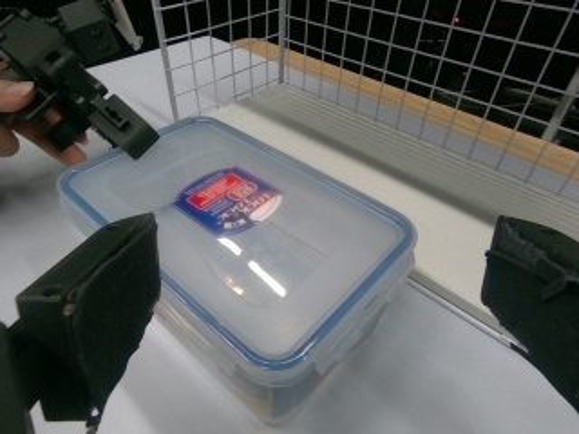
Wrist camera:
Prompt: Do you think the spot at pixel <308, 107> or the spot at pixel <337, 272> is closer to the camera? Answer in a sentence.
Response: Of the spot at pixel <308, 107> and the spot at pixel <337, 272>, the one in front from the camera's view is the spot at pixel <337, 272>.

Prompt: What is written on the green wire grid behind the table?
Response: The grid is white, with no visible writing.

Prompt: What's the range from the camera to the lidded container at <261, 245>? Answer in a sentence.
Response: Measured from the camera, the lidded container at <261, 245> is 19.8 centimetres away.

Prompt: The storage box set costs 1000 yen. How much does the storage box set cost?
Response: 1000 yen

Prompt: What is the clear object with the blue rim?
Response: It is a plastic storage container with a lid.

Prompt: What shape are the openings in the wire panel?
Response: Square

